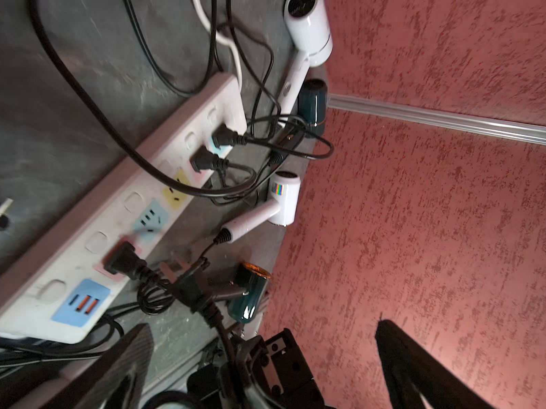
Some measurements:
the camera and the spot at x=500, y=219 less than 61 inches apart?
yes
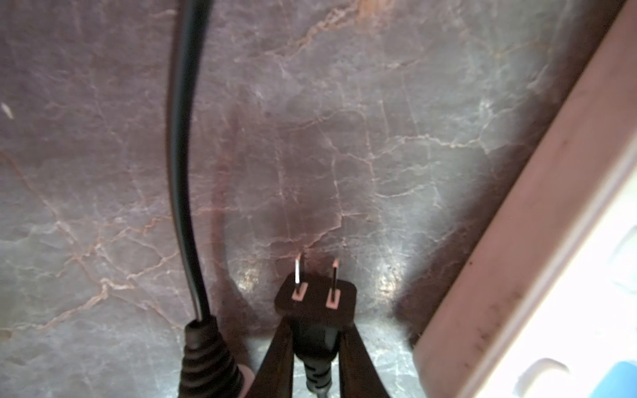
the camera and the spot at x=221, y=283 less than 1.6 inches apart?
no
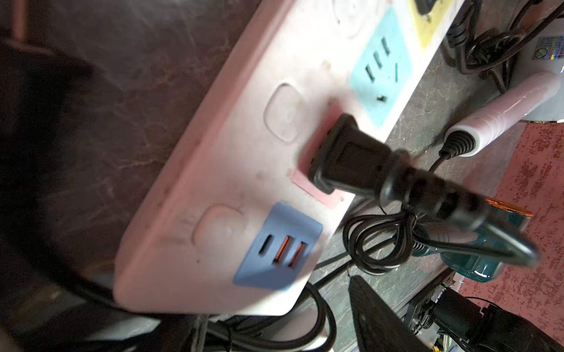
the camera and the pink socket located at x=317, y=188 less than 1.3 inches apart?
no
